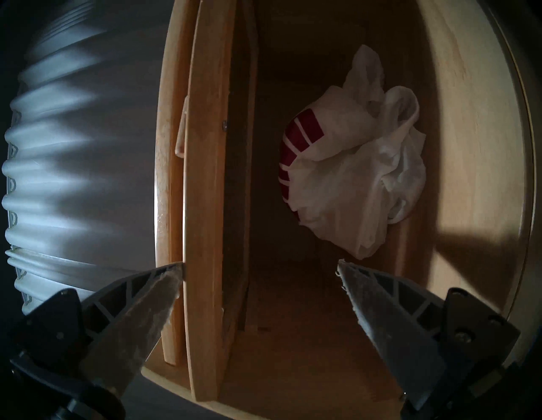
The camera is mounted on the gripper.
The point at [406, 55] sits deeper in the scene than the door at [208, 205], by 3.8 cm.
Of the plastic bag at [351, 175] and the point at [287, 50], the one in front from the camera's view is the plastic bag at [351, 175].
Of the two, the point at [103, 277] and the point at [171, 78], the one nearest the camera is the point at [171, 78].
Along the camera's viewing axis, the point at [122, 214] is 96.9 cm out.
From the camera, the point at [103, 113] is more distant than the point at [403, 209] by 75.0 cm.
Measured in 3D, the distance from the door at [208, 205] to the plastic bag at [351, 175] is 14.3 cm.
The straight-line distance between the point at [287, 50] and the point at [406, 55] is 19.4 cm.
